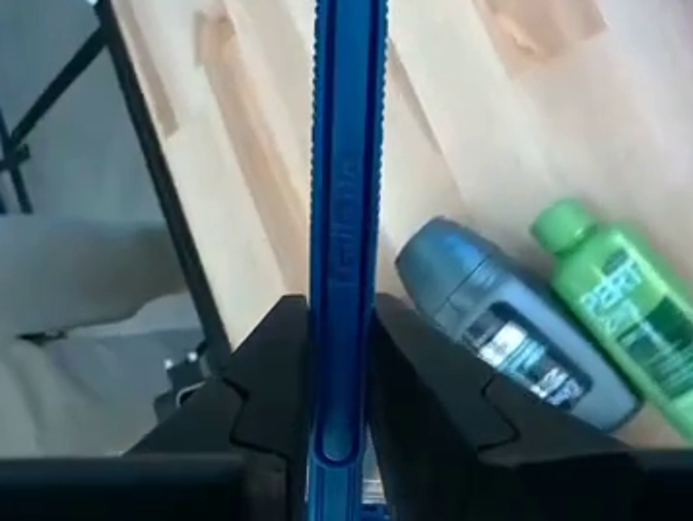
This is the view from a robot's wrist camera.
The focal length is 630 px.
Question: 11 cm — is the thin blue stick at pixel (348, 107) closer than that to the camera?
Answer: Yes.

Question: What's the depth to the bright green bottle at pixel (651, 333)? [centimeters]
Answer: About 24 cm.

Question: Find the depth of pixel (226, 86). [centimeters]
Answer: About 37 cm.

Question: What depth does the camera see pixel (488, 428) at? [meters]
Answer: About 0.07 m.

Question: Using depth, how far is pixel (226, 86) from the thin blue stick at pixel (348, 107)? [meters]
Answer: About 0.32 m.

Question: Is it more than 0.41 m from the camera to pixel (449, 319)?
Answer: No.

